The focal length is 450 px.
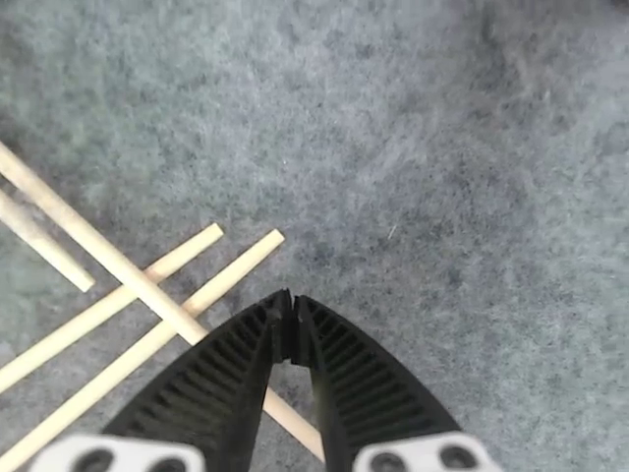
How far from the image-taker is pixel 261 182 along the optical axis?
0.140m

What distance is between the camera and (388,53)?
0.142 meters

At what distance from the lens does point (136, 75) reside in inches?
5.21

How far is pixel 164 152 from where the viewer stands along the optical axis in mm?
135

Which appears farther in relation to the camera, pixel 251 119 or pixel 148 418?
pixel 251 119

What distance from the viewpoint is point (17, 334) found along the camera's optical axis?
5.21 inches

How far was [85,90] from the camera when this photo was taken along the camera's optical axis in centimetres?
13.1

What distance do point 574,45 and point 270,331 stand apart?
0.137 m

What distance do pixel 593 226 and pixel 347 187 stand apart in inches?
3.48

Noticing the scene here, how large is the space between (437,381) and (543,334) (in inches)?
1.62

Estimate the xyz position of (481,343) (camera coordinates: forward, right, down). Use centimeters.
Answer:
(15.4, 5.8, 3.8)

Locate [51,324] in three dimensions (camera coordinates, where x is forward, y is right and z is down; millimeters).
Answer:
(133, -77, 28)

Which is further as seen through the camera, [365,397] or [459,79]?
[459,79]

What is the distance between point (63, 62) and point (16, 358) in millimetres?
88

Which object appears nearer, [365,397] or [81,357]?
[365,397]

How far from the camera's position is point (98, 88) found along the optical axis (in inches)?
5.16

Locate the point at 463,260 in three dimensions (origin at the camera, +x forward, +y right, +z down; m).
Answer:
(0.151, 0.051, 0.010)

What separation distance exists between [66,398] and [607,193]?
19.0 centimetres

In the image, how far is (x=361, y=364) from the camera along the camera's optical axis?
9.9 cm

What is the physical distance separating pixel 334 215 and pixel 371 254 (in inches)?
0.70

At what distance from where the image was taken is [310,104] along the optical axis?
5.50 inches
